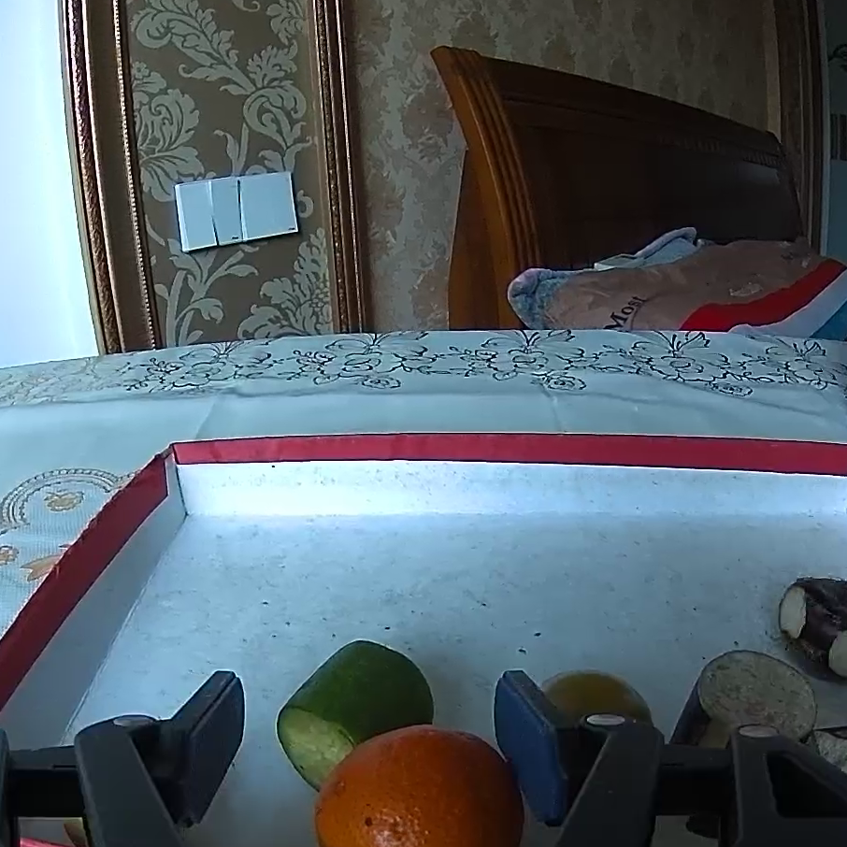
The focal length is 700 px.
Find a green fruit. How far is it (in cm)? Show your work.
Pixel: (369, 691)
Edges: (281, 746), (417, 667)
Apparent size = sqrt((417 - 281)^2 + (746 - 667)^2) = 157 px
True size ≈ 3.9 cm
Depth = focal length * true size / apparent size = 700 * 3.9 / 157 = 17.4 cm
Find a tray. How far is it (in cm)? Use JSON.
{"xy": [473, 552], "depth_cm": 26.9}
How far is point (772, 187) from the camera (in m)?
1.908
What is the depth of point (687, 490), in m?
0.276
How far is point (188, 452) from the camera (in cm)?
28.9
